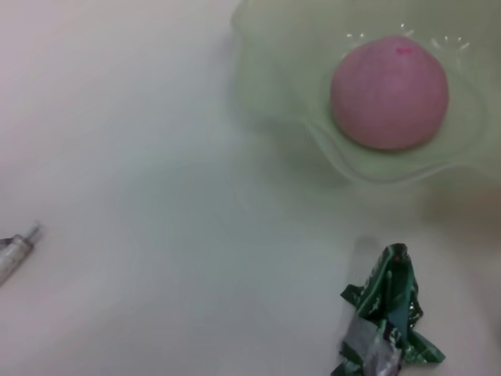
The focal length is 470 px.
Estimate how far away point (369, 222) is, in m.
0.252
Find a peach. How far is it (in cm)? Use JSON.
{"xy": [389, 92], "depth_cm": 25.0}
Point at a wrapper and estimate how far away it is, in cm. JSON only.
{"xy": [387, 321], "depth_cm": 20.3}
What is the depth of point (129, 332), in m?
0.221
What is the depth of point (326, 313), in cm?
22.3
